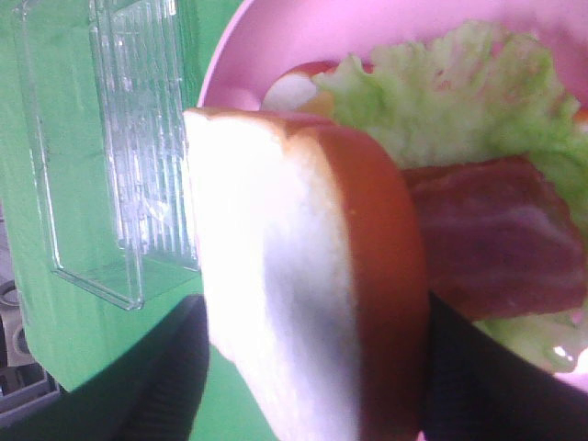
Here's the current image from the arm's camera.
From where the picture was taken, pixel (31, 338) is about 605 millimetres away.
In the real scene, pixel (529, 25) and pixel (70, 268) are separated by 313 millimetres, point to point.
The depth of pixel (184, 87) is 273 millimetres.
Measured from the camera, the farther of pixel (371, 39) and pixel (567, 148) is pixel (371, 39).
The camera's distance to pixel (70, 268) comes out to 328 millimetres.
